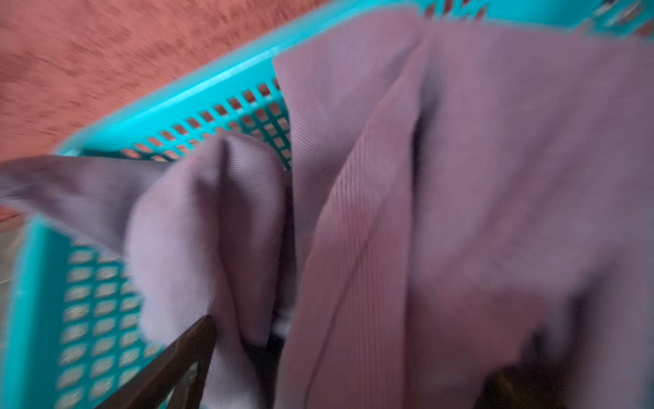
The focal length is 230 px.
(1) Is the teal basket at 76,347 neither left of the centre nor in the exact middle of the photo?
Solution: no
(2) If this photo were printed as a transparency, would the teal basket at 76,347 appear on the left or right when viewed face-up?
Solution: left
